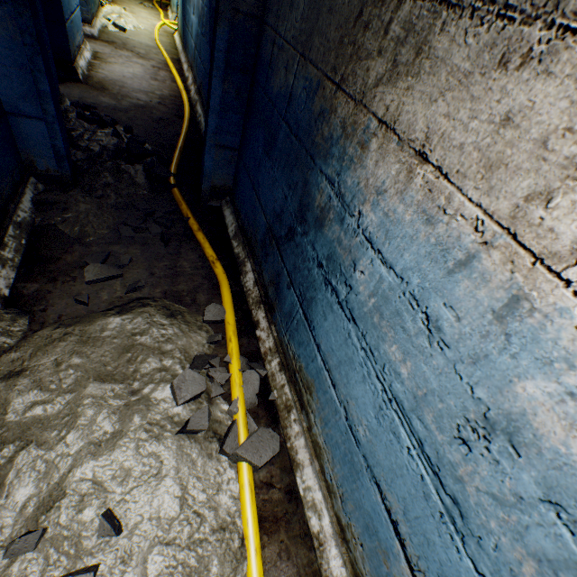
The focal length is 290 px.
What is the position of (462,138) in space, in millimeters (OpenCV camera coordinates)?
(471, -408, 783)

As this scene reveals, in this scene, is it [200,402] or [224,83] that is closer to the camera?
[200,402]

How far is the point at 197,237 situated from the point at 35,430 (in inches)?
69.5

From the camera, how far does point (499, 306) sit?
0.71 metres

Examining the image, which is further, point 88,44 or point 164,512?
point 88,44

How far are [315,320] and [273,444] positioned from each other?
0.79 metres

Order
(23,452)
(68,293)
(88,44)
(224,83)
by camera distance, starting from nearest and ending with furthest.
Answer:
(23,452)
(68,293)
(224,83)
(88,44)

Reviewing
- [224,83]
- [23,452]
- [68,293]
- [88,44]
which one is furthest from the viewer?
[88,44]

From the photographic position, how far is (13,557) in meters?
1.11

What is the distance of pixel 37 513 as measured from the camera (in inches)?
46.5

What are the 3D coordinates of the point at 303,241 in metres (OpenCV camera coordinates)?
(0.08, -0.27, 1.64)

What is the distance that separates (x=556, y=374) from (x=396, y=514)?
0.80 m

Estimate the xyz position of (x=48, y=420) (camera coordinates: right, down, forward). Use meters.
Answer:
(-1.18, 0.65, 1.42)

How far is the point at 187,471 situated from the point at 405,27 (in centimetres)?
204

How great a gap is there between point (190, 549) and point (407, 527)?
0.94 meters

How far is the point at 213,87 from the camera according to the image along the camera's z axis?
2.30 meters

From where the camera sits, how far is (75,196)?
2480 millimetres

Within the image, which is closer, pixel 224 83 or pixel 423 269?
pixel 423 269

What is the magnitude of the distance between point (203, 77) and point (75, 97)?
1765 millimetres

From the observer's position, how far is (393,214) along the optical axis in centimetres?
102

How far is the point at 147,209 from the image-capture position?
274 cm

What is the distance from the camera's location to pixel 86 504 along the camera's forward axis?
1.21m

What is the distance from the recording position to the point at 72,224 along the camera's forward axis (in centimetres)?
233
